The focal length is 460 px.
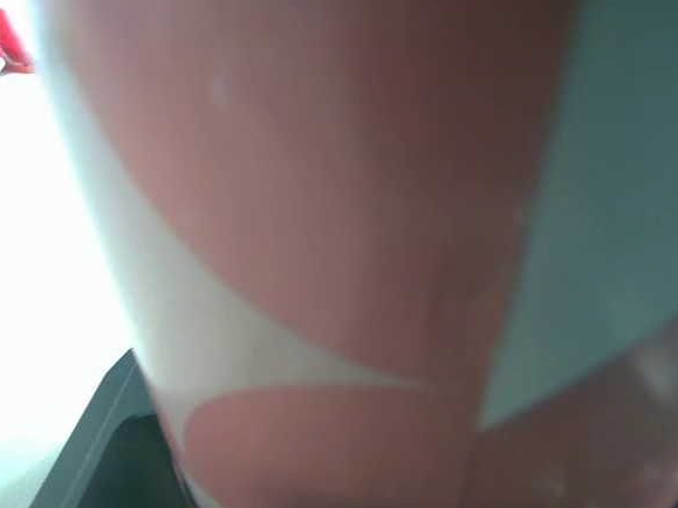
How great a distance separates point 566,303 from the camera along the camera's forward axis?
0.203 ft

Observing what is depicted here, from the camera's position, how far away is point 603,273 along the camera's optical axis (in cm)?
6.2

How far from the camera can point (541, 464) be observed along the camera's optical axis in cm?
6.2

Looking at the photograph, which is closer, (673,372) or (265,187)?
(265,187)

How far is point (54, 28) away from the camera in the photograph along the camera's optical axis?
61 mm

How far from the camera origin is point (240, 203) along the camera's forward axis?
1.88 inches

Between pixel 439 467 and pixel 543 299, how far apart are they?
2.6 cm

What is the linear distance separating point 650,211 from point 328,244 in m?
0.043

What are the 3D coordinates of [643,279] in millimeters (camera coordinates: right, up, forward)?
(44, -4, 65)

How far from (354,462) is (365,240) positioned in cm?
2.8

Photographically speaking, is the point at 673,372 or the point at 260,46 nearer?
the point at 260,46

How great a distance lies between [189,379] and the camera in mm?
61

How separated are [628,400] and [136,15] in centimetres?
8.3

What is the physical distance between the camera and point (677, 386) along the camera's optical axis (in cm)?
7.3

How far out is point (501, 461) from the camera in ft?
0.199

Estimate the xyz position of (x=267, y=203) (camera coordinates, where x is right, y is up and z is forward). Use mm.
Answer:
(-7, 5, 47)

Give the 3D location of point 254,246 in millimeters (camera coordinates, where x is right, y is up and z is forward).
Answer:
(-9, 1, 50)

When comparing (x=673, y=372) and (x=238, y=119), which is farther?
(x=673, y=372)

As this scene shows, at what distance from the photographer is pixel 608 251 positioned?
0.200 ft

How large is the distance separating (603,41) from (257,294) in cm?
4.8

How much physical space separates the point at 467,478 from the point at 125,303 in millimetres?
52
